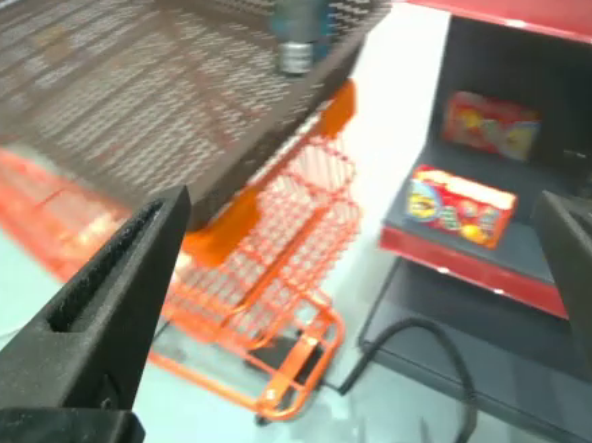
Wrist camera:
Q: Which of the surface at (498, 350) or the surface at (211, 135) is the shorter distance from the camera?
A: The surface at (211, 135), it seems.
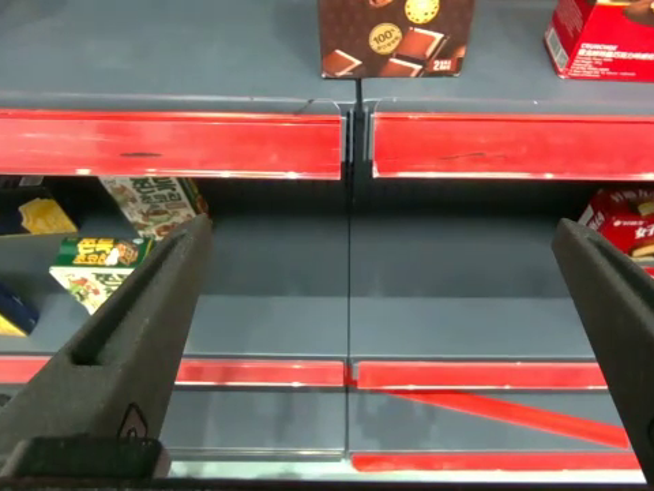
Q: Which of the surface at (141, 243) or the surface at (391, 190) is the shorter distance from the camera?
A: The surface at (141, 243), it seems.
